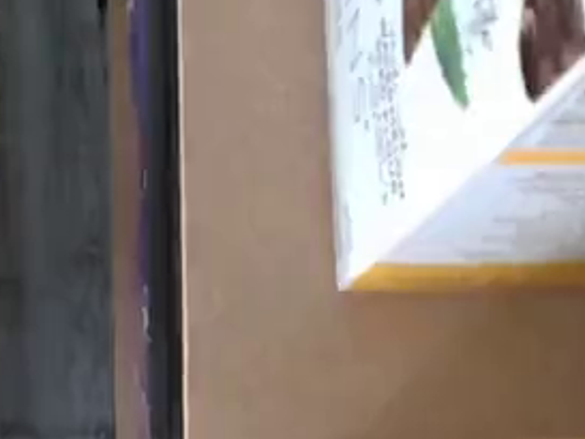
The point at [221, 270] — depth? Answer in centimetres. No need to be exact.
25 cm
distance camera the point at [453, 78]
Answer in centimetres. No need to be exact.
17 cm
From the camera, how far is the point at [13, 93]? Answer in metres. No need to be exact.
1.00 m
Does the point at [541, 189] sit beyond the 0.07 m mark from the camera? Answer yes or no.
Yes
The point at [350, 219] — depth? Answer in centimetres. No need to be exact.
23 cm
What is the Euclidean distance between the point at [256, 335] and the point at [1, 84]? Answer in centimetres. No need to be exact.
80 cm
